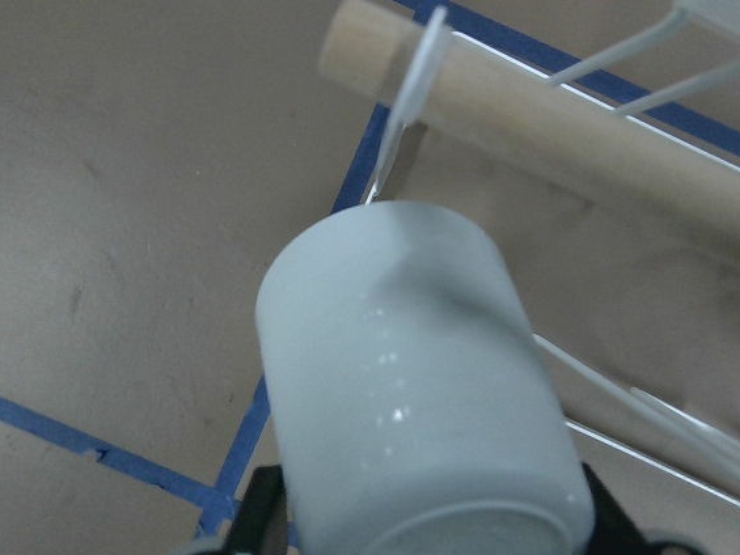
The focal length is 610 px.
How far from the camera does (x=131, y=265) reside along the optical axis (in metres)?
0.269

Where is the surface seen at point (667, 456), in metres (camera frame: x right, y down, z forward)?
(0.134, 0.080, 0.274)

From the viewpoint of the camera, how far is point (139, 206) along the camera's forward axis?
268mm

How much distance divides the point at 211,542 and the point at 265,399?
0.069 meters

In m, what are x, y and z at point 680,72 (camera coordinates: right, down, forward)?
(0.137, -0.090, 0.266)

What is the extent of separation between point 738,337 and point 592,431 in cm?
7.8

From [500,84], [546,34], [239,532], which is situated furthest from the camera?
[546,34]

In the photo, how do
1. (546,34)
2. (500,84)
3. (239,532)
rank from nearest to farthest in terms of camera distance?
(500,84) → (239,532) → (546,34)

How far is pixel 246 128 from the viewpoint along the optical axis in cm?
26.7

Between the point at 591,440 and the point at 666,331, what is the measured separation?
0.059 m

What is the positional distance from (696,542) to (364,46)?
0.282 metres

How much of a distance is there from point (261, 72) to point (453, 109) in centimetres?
19.4

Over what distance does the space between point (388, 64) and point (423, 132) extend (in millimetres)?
176

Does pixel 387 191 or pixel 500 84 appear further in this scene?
pixel 387 191

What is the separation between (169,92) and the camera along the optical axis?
0.872ft

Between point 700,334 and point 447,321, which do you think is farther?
point 700,334

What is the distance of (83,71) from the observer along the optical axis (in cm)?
26.5

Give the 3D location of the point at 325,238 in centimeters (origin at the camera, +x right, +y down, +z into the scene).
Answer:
(-1.2, -1.0, 16.0)

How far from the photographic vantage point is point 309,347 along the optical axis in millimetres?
144

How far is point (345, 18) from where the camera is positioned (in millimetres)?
92

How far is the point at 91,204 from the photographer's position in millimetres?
268

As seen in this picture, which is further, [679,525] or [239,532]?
[679,525]

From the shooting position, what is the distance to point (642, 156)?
0.304 ft
